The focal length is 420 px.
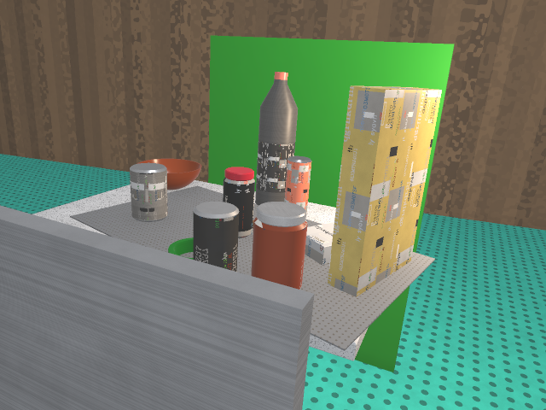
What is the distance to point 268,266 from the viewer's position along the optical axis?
0.597 meters

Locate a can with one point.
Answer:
(216, 234)

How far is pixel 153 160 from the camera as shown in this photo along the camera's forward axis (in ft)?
3.818

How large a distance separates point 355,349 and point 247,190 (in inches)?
14.37

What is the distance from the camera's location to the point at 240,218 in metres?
0.797

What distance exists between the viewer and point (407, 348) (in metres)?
1.515

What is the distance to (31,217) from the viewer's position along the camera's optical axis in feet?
1.101

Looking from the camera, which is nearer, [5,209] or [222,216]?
[5,209]

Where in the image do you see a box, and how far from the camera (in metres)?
(380, 183), 0.593 metres

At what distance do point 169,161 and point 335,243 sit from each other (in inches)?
27.44

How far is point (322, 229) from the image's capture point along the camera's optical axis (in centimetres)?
79.2

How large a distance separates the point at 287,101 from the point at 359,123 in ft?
1.301

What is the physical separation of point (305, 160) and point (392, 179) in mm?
312

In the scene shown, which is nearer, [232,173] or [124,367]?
[124,367]

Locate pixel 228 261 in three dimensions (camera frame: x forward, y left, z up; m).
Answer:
(0.607, 0.065, -0.082)

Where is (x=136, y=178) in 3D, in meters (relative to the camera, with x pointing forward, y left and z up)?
(0.838, 0.274, 0.052)

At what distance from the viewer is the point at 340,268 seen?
0.638m

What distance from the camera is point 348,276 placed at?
2.070ft
